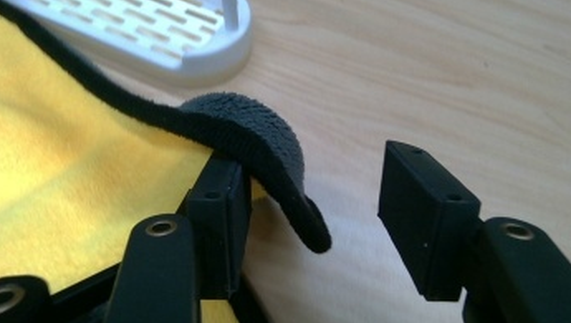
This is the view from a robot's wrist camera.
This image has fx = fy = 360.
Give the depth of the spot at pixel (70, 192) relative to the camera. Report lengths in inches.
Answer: 6.3 in.
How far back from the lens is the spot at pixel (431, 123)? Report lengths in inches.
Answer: 8.0 in.
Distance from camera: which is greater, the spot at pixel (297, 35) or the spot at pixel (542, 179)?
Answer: The spot at pixel (297, 35).
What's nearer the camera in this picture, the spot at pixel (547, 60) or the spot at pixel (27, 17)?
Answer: The spot at pixel (27, 17).
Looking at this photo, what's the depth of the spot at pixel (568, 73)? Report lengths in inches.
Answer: 9.1 in.
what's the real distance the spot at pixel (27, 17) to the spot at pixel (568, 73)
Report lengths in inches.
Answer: 13.2 in.
